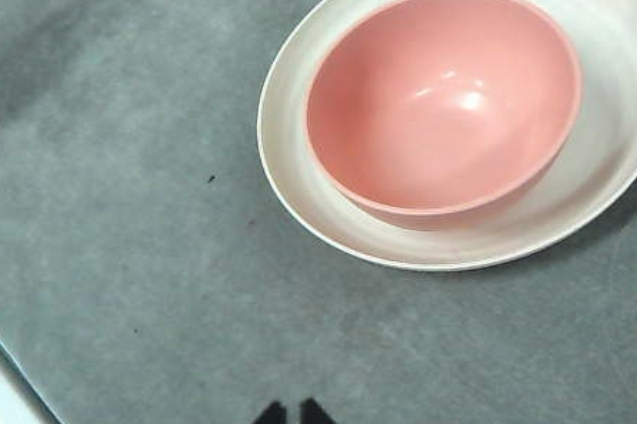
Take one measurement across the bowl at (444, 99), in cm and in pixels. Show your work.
Physical size ≈ 12.4 cm
Edges: (315, 156), (573, 47)
Size in pixels = √((573 − 315)² + (156 − 47)²) = 280 px
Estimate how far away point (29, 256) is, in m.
0.394
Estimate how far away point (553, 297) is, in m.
0.290
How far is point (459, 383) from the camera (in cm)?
28.7
